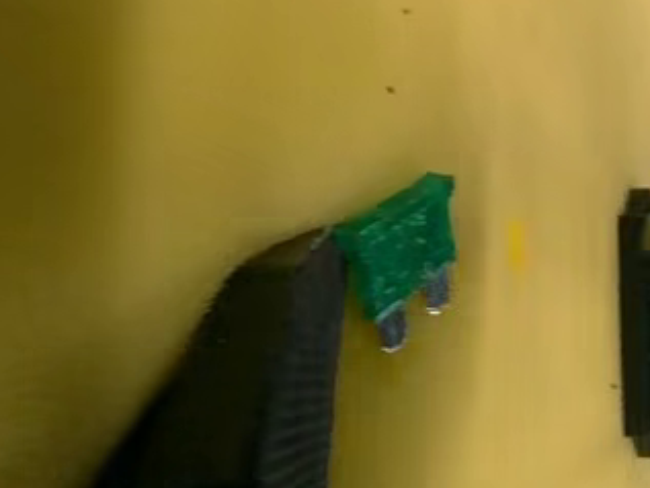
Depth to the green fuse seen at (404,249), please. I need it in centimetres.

approximately 10.3 cm

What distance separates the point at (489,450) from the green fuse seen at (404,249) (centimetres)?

approximately 4.8 cm

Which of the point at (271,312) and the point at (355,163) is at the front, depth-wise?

the point at (271,312)

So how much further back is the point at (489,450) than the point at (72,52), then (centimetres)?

approximately 6.6 cm

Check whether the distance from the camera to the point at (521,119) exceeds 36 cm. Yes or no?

no

